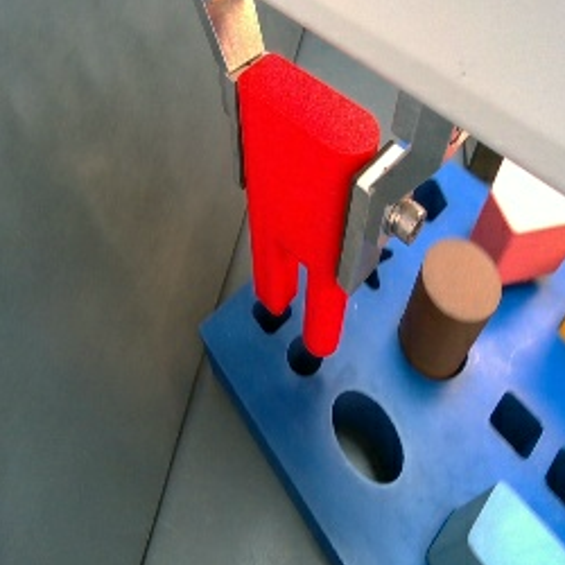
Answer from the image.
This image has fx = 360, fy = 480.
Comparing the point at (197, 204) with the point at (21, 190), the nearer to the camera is the point at (21, 190).
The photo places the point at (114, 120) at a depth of 25.6 cm.
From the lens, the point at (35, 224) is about 20.7 cm away.
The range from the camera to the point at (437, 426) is 20.1 cm.
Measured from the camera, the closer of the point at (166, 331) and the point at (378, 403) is the point at (378, 403).
